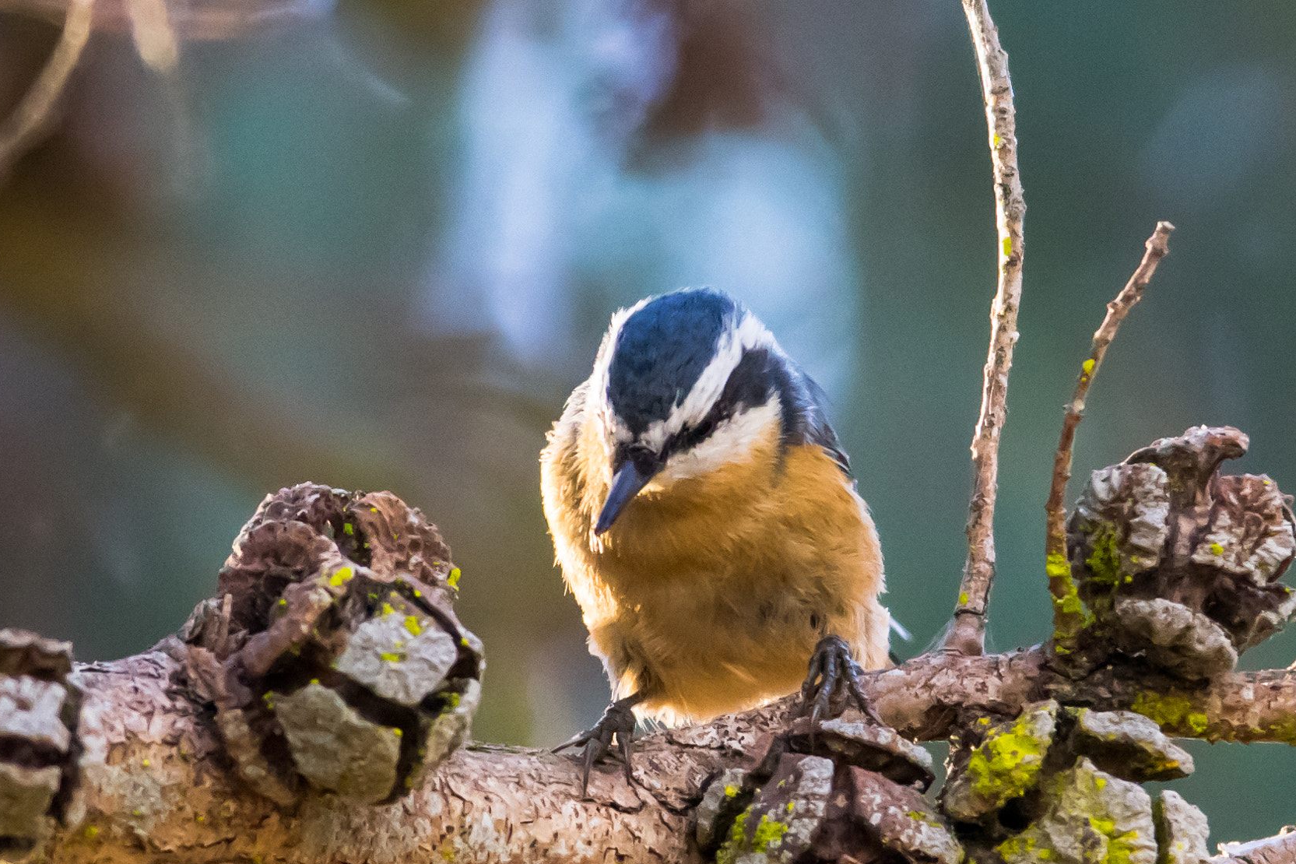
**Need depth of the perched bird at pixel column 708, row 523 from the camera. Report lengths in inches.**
8.9 in

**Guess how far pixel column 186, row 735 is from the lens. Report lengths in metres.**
0.139 m

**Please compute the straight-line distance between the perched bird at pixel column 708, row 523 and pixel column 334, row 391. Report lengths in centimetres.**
8.5 cm

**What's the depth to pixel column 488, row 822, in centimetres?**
15.3 cm

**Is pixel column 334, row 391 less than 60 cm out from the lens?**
yes

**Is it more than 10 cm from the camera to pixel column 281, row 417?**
yes

